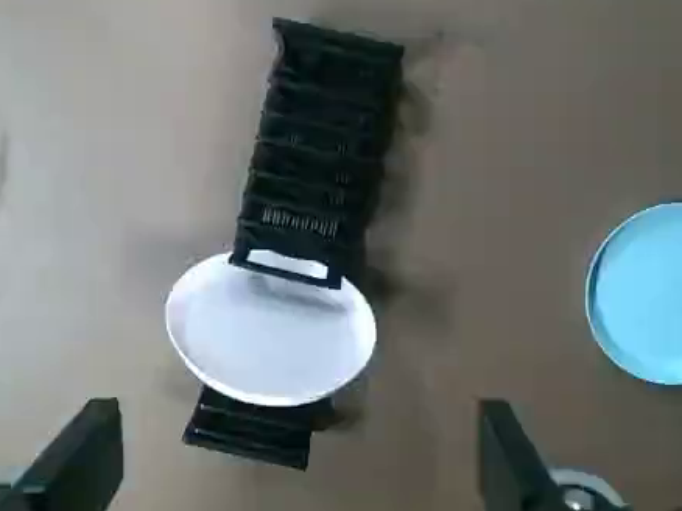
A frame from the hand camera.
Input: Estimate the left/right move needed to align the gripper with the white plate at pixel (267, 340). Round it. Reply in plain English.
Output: About 5 cm to the left.
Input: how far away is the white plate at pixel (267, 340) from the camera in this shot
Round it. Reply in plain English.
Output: Around 53 cm.
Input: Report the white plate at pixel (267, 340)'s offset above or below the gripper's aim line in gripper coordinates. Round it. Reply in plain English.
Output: Move 12 cm down.
